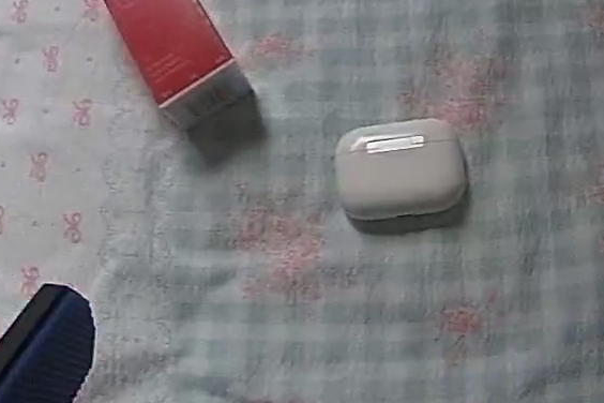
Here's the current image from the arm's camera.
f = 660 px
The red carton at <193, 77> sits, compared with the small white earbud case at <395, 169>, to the left in the photo.
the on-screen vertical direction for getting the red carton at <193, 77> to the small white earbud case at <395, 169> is down
